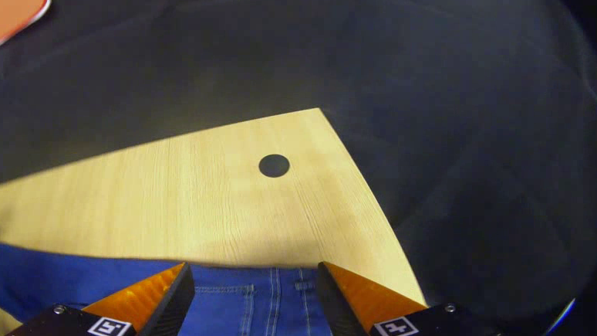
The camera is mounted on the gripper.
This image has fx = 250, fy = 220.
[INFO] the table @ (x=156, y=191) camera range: 32.3 centimetres
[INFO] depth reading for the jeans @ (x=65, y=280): 20.0 centimetres
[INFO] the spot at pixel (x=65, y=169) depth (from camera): 32.3 centimetres
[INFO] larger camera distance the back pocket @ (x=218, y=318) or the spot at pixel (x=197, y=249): The spot at pixel (x=197, y=249)
